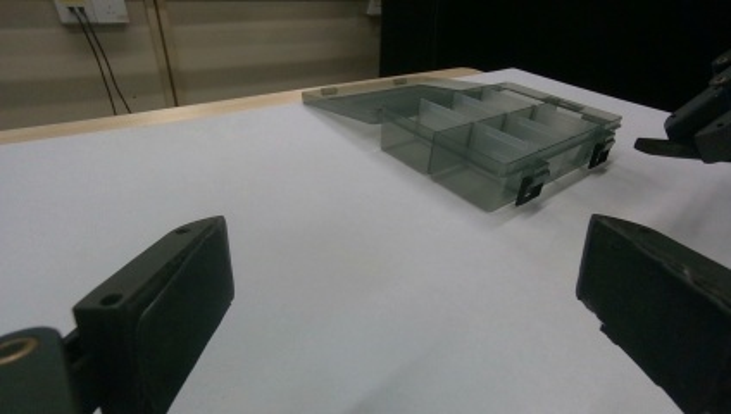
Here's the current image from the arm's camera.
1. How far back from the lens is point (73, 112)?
1.181 metres, roughly.
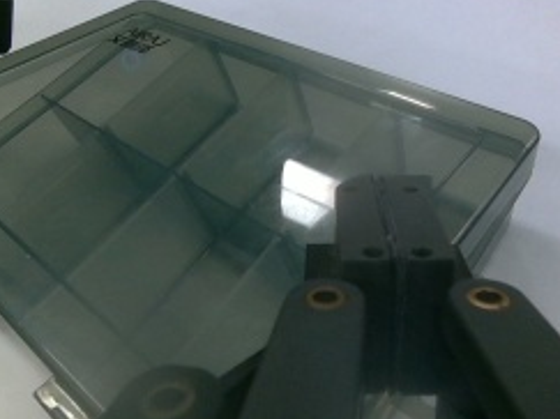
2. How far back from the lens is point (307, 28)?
0.279 metres, roughly.
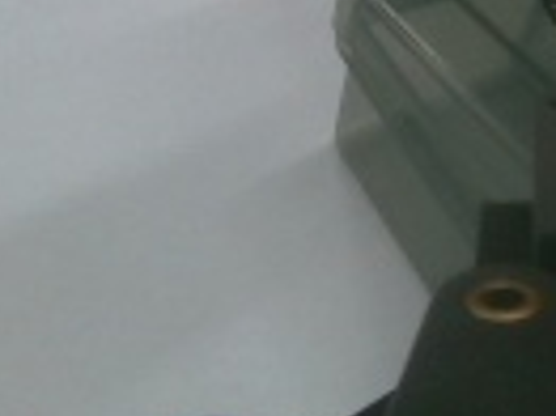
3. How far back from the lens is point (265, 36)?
0.197 metres, roughly.
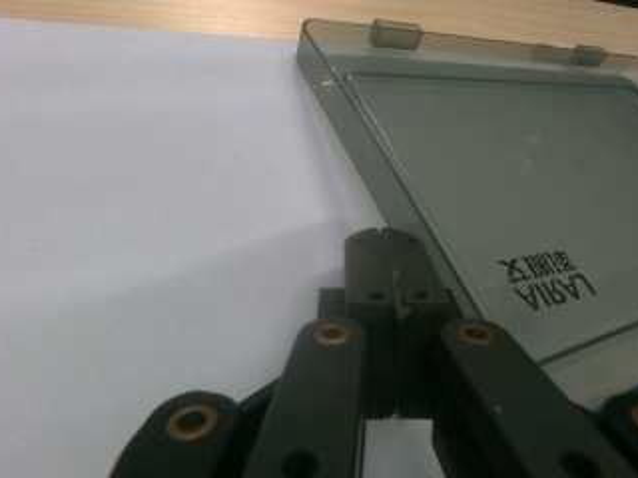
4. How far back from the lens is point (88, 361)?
0.086 metres, roughly.
